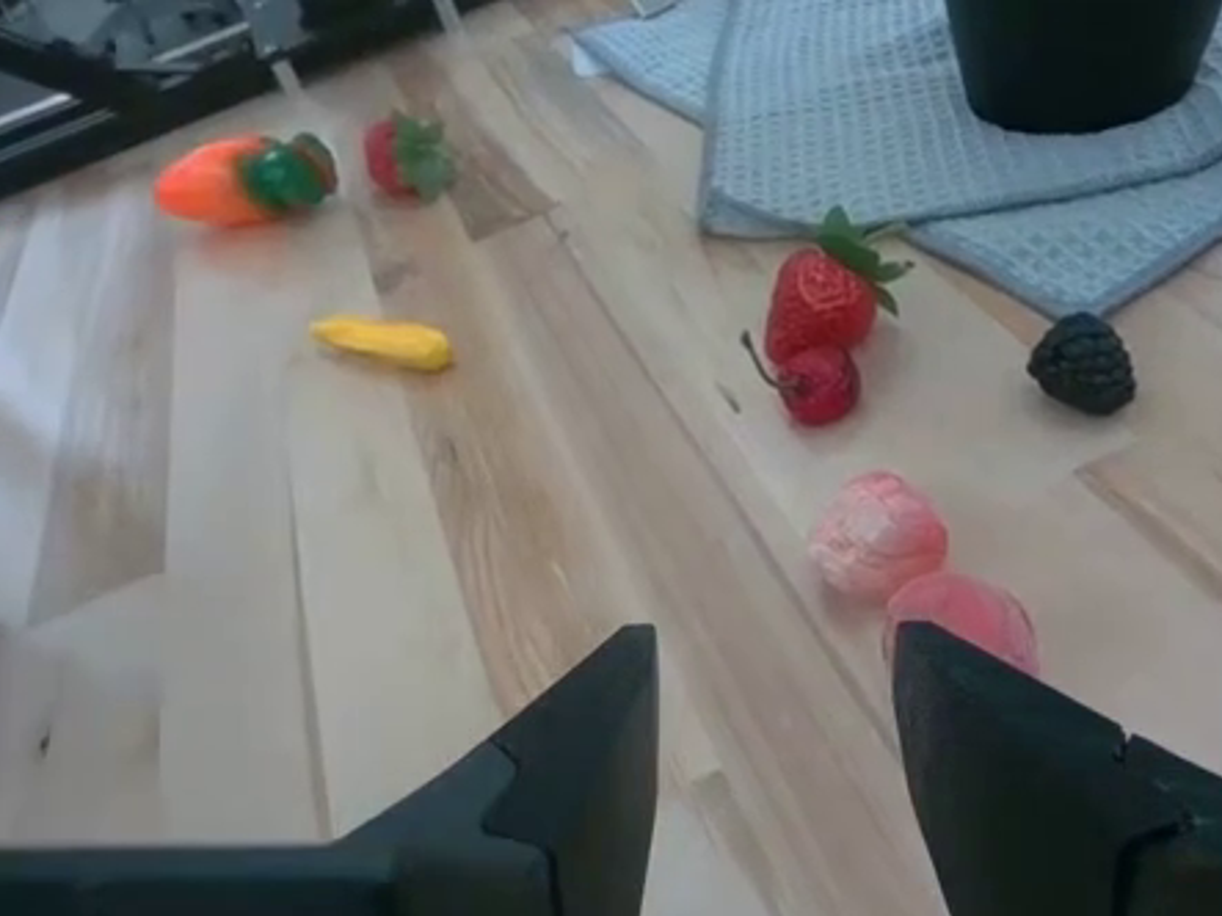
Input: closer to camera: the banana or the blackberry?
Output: The blackberry is nearer the lens.
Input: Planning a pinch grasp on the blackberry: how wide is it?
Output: About 2.6 cm, judging by the image.
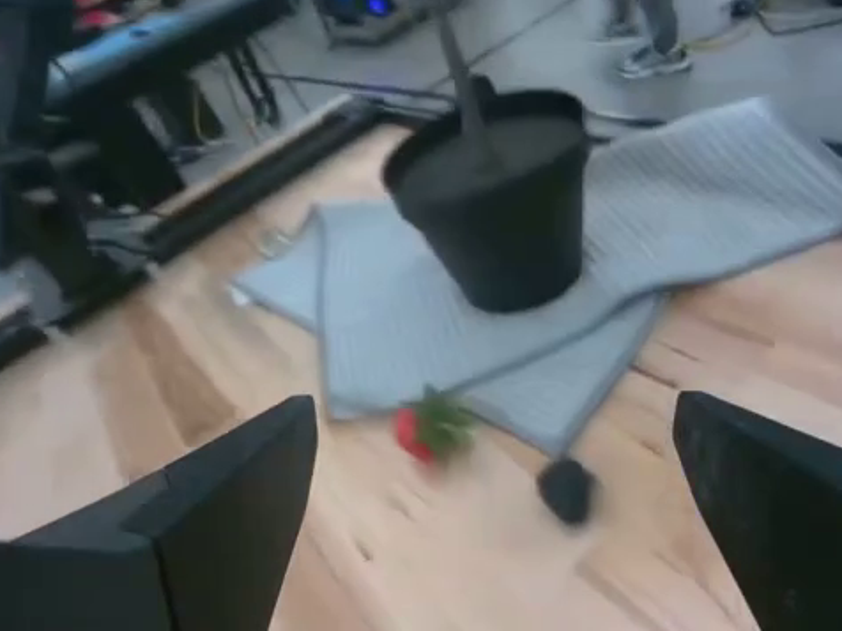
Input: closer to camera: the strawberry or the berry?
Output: The berry is nearer the lens.
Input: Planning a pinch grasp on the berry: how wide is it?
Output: About 2.6 cm, judging by the image.
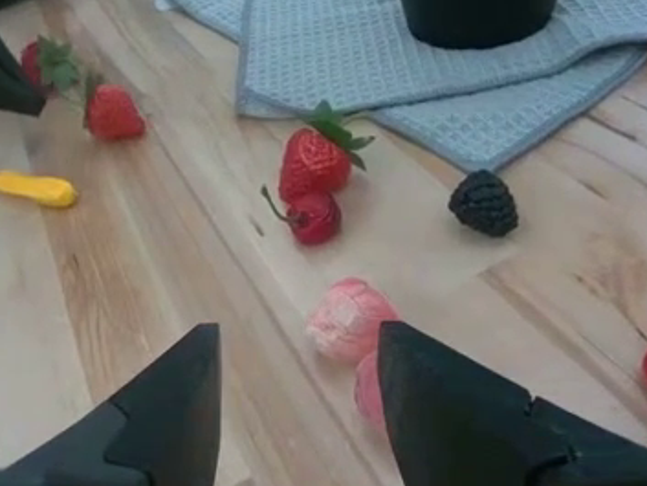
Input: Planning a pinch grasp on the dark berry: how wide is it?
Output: About 2.7 cm, judging by the image.
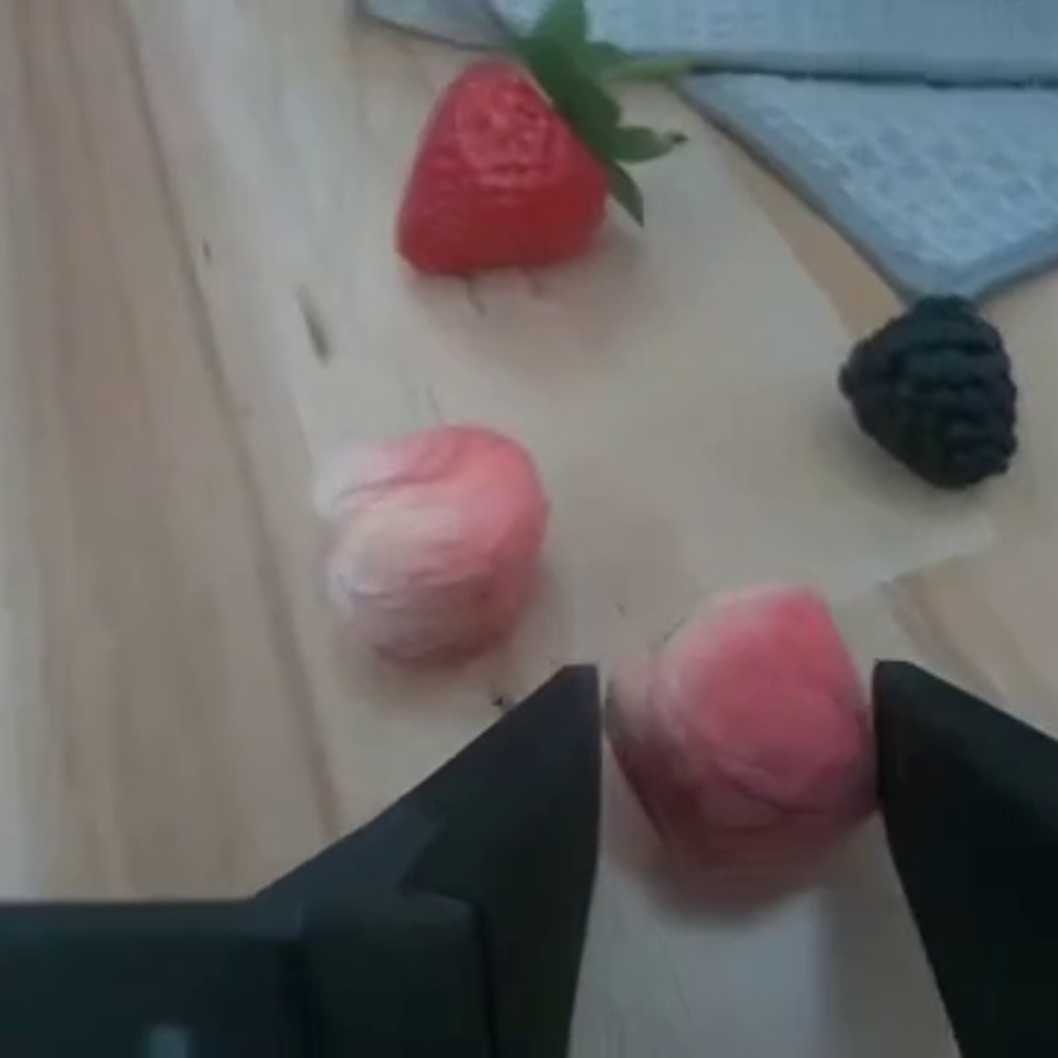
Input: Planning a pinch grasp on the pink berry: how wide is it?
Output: About 2.9 cm, judging by the image.
